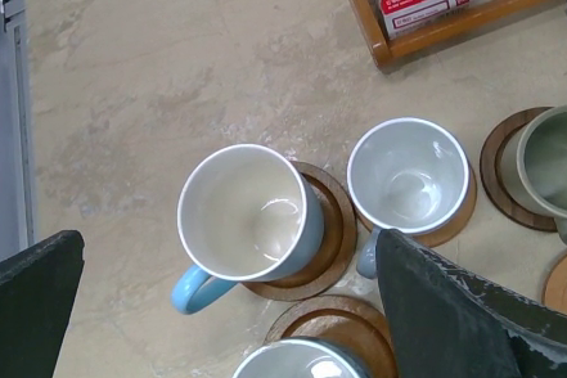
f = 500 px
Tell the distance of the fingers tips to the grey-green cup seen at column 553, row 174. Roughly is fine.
about 28 cm
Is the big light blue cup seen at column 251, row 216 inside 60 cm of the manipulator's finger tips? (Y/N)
Y
